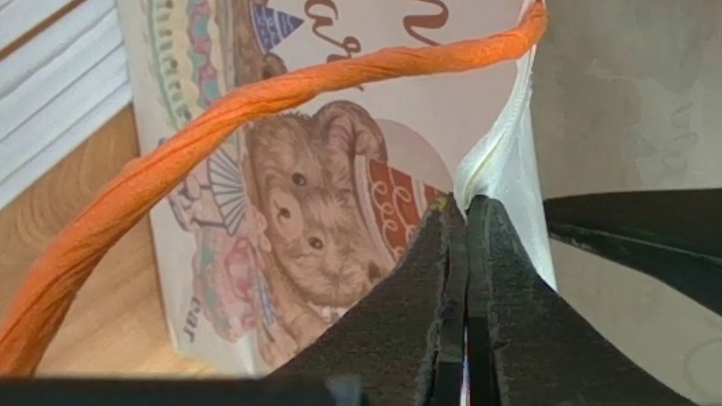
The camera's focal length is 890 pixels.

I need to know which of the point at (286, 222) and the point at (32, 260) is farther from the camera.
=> The point at (32, 260) is the more distant one.
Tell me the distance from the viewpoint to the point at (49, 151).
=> It's about 339 mm away.
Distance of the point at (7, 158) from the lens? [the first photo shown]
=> 333 mm or so.
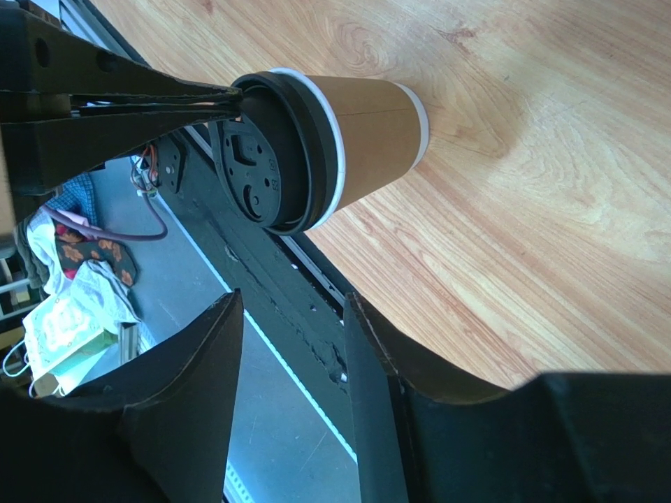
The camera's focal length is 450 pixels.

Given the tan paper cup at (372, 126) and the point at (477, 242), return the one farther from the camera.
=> Looks like the point at (477, 242).
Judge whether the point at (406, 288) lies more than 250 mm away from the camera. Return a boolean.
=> True
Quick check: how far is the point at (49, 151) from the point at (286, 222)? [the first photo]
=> ~133 mm
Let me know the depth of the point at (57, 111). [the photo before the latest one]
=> It's about 336 mm away.
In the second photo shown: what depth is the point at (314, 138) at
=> It's 212 mm away.
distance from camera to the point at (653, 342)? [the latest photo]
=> 238 mm or so.
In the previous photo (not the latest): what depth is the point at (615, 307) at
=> About 308 mm.
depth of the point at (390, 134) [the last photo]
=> I'd say 252 mm.
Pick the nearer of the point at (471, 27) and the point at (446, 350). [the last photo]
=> It looks like the point at (471, 27) is nearer.
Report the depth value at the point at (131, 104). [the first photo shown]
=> 347 mm from the camera.
